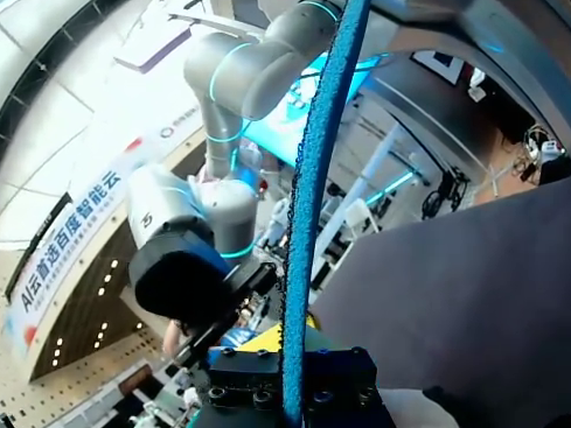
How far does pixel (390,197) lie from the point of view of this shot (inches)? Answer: 152.6 inches
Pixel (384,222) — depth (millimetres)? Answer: 3518 millimetres
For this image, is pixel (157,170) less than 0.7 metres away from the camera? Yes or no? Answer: Yes
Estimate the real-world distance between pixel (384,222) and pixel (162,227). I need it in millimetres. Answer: 3659 millimetres
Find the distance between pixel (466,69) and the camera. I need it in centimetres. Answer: 118.7 centimetres
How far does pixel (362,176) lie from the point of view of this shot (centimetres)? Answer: 238.1 centimetres
